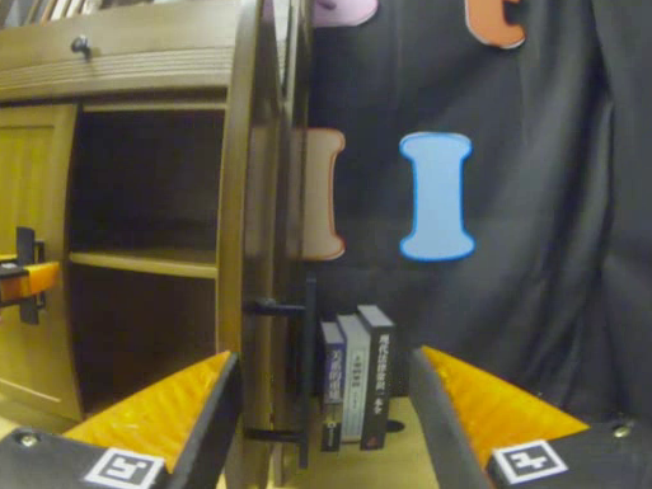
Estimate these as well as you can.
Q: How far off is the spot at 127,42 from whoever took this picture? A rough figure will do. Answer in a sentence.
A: Seen from the camera, the spot at 127,42 lies at a depth of 42 centimeters.
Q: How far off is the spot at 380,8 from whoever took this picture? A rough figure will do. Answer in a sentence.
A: Seen from the camera, the spot at 380,8 lies at a depth of 81 centimeters.
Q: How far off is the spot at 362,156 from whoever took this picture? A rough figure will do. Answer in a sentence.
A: Seen from the camera, the spot at 362,156 lies at a depth of 84 centimeters.
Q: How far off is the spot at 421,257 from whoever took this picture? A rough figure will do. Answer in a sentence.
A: Seen from the camera, the spot at 421,257 lies at a depth of 87 centimeters.
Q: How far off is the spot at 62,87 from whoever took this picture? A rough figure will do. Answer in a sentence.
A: Seen from the camera, the spot at 62,87 lies at a depth of 42 centimeters.
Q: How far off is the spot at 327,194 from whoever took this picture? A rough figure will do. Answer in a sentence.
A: Seen from the camera, the spot at 327,194 lies at a depth of 84 centimeters.
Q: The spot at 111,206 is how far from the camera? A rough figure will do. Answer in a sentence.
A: The distance from the camera to the spot at 111,206 is 76 centimeters.
